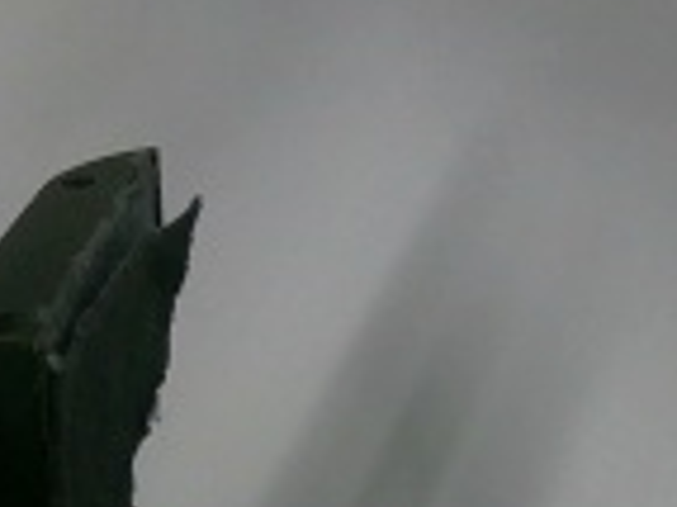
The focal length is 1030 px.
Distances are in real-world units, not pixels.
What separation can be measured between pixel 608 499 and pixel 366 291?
0.053 meters

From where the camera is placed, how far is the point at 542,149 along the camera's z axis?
7.76 inches

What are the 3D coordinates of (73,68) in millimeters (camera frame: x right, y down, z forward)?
(-51, -36, 196)

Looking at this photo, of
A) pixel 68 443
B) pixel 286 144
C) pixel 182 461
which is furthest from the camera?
pixel 286 144

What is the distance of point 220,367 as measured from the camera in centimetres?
17.6

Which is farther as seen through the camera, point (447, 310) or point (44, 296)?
point (447, 310)

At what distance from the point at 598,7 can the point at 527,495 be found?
10.3 centimetres

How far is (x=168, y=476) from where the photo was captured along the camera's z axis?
0.168 m

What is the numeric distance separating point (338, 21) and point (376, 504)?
0.095 meters

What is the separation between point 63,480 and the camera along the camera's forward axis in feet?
0.238

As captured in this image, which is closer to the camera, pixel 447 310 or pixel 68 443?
pixel 68 443

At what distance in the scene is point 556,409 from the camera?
0.580 ft

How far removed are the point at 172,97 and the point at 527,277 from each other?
75mm

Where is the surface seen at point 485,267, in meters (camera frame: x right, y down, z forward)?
(0.026, 0.002, 0.186)

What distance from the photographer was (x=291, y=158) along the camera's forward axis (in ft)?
0.631

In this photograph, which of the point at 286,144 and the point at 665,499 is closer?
the point at 665,499

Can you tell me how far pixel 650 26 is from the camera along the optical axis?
211mm

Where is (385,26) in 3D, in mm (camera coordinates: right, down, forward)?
(10, -46, 206)

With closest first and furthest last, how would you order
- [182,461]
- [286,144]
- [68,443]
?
[68,443]
[182,461]
[286,144]

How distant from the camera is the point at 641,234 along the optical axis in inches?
7.53

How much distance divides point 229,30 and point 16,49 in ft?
0.136

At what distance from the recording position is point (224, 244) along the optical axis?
185 millimetres

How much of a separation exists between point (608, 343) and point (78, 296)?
0.125m
